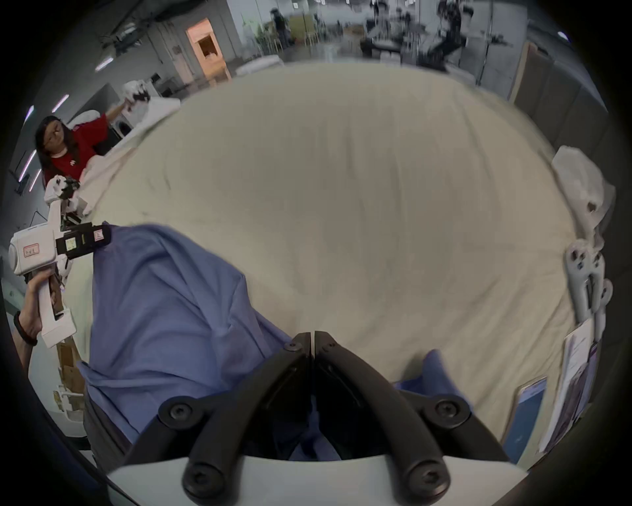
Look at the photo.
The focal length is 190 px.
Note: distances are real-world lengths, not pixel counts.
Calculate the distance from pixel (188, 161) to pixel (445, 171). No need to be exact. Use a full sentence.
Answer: Pixel (188, 161) and pixel (445, 171) sit about 41cm from each other.
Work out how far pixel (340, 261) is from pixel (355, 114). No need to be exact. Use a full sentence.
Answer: A straight line from pixel (340, 261) to pixel (355, 114) would be 25cm long.
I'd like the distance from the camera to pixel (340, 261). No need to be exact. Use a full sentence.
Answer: Pixel (340, 261) has a depth from the camera of 16cm.
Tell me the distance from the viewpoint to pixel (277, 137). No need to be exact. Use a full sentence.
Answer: From the viewpoint of this photo, pixel (277, 137) is 24cm away.
